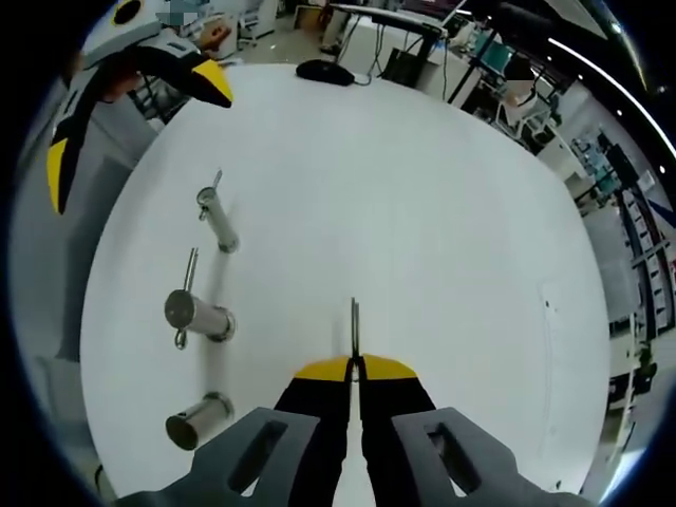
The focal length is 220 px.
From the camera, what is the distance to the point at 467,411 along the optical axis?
0.502 ft

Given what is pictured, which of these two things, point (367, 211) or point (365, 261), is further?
point (367, 211)

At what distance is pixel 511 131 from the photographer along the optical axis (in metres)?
1.423

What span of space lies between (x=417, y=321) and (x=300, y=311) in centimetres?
9.7

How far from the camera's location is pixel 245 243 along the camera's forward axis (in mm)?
169

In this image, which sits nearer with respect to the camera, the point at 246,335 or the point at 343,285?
the point at 246,335

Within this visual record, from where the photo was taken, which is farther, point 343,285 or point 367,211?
point 367,211

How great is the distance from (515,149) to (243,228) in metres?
0.679

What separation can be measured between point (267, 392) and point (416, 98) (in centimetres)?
53.2

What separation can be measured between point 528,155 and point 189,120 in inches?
32.76

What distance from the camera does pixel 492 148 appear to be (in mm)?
374

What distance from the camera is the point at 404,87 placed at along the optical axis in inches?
15.19

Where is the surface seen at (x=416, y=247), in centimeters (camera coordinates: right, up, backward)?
(6.4, 1.0, -20.7)

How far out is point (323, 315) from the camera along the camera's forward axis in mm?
163

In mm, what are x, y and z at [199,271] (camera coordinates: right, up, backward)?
(-120, -11, -149)

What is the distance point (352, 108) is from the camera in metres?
0.286

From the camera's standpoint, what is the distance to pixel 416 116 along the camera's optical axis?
1.069 ft

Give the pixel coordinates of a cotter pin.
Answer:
[354, 329]
